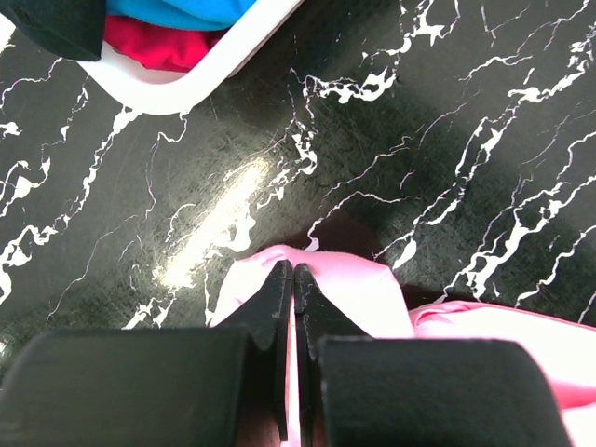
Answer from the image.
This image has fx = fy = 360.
Input: How far away from the viewer does the spot at pixel x=205, y=76 sit?
Output: 0.167 metres
Input: i need the depth for the spot at pixel x=425, y=256
Output: 0.273 metres
Input: If you measured straight from the spot at pixel x=47, y=283 to the spot at pixel x=139, y=150 with a ruler, what would you get?
Output: 0.146 metres
Input: Let me know the depth of the spot at pixel x=559, y=352.
Output: 0.268 metres
